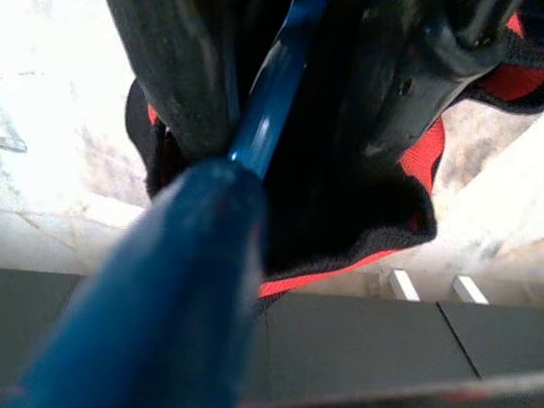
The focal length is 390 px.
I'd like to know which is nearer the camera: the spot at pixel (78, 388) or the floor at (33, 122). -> The spot at pixel (78, 388) is the nearer one.
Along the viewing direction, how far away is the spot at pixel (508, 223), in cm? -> Maybe 104.2 cm.
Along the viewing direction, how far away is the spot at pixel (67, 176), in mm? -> The depth is 893 mm.
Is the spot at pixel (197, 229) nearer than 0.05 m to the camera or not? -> nope
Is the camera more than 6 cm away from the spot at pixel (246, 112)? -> yep
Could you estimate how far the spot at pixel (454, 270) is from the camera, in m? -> It's about 1.105 m away.
